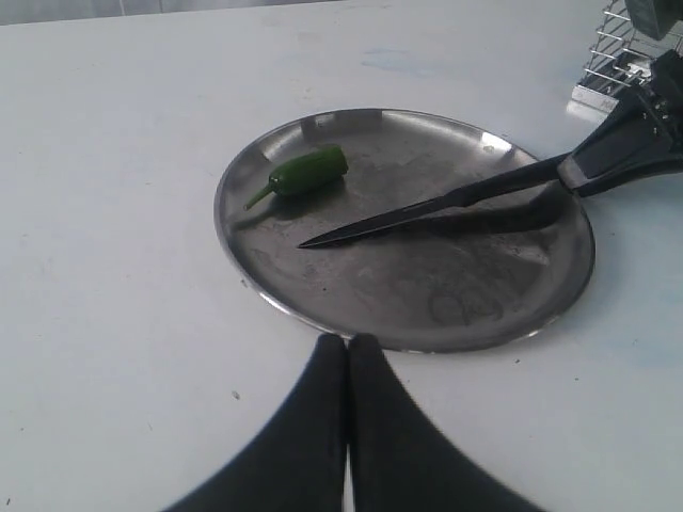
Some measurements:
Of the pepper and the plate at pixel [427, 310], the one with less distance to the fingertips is the plate.
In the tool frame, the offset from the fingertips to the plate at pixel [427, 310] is 49 mm right, 77 mm down and 167 mm forward.
